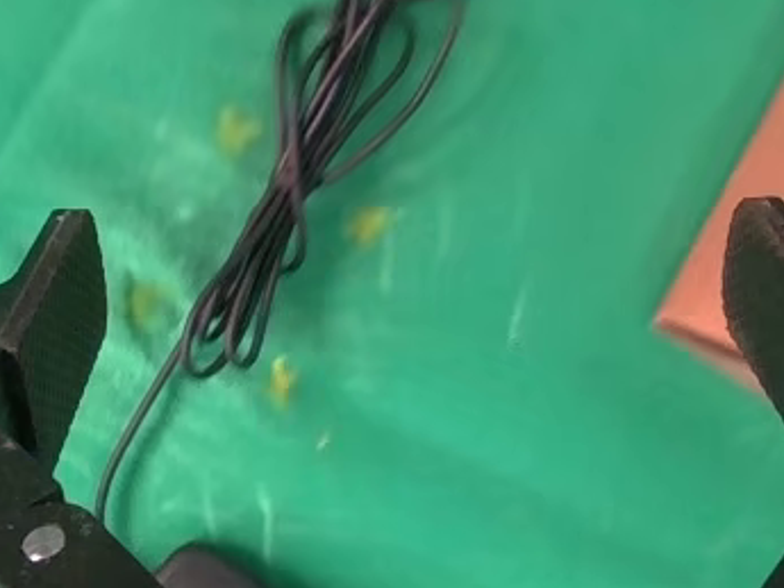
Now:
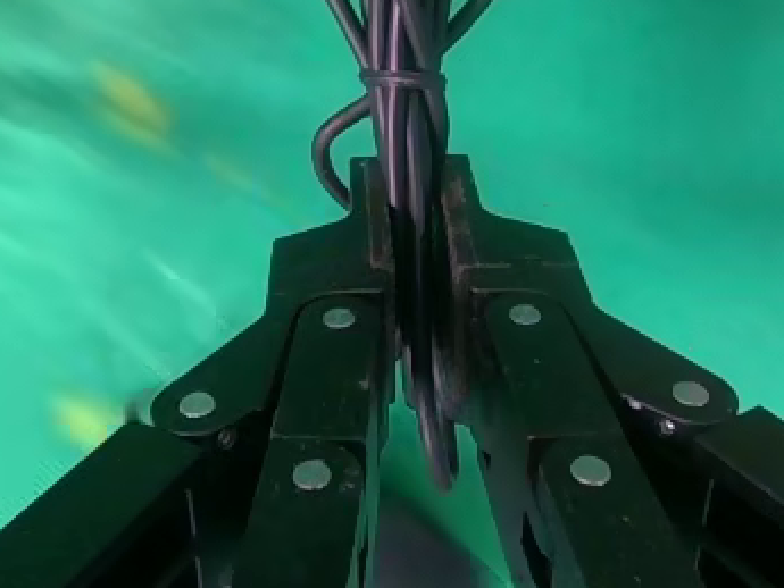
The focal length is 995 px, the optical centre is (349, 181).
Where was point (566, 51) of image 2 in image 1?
[551, 422]
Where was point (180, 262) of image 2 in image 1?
[271, 494]
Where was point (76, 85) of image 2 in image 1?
[258, 360]
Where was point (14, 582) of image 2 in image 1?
on the gripper
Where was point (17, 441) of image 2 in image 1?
out of view
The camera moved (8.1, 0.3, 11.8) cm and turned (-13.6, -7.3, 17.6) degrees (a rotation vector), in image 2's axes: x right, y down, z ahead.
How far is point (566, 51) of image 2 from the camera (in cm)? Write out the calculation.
In image 1: (551, 422)
Lens distortion: small
With the camera's turn undone = (551, 422) rotated by (13.6, 7.3, -17.6) degrees = (709, 96)
Parallax in x = 709 − 566 = 143 px
Pixels from centre = 709 − 349 = 360 px
Depth = (focal length × move right − pixels from centre × move ahead) ÷ parallax = (995 × 8.1 − 360 × 11.8) ÷ 143 = (8059.5 − 4248) ÷ 143 = 3811.5 ÷ 143 = 26.7 cm
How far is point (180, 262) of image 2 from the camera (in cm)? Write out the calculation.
In image 1: (271, 494)
Lens distortion: small
With the camera's turn undone = (271, 494) rotated by (13.6, 7.3, -17.6) degrees = (456, 241)
Parallax in x = 456 − 180 = 276 px
Pixels from centre = 456 − 349 = 107 px
Depth = (focal length × move right − pixels from centre × move ahead) ÷ parallax = (995 × 8.1 − 107 × 11.8) ÷ 276 = (8059.5 − 1262.6) ÷ 276 = 6796.9 ÷ 276 = 24.6 cm
